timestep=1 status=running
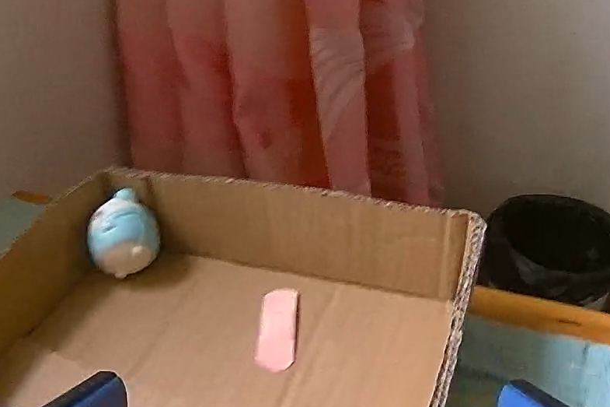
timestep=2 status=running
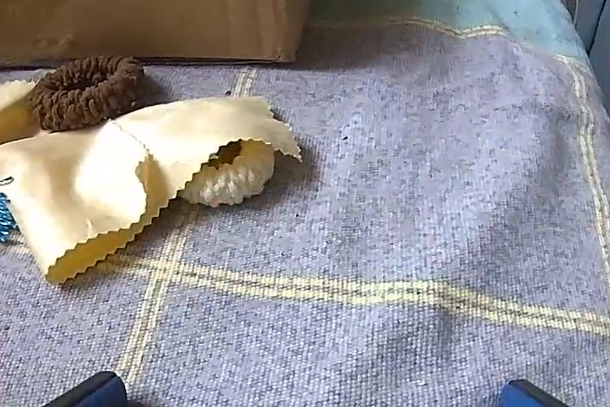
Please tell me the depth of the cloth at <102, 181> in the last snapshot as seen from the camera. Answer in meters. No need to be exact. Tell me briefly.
About 0.19 m from the camera.
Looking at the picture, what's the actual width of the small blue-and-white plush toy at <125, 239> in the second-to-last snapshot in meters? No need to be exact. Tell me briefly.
Looks like 0.05 m.
